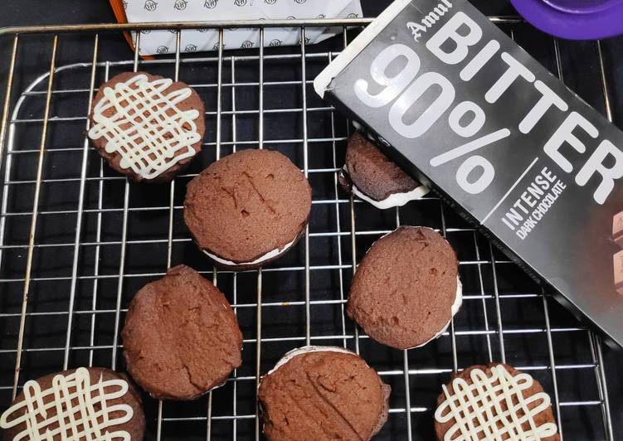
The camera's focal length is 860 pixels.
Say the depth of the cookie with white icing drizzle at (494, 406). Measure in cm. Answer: Depth: 35.0 centimetres.
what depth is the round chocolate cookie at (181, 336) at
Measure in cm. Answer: The depth is 34.9 centimetres.
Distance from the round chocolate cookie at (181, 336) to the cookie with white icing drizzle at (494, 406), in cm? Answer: I get 13.1 centimetres.
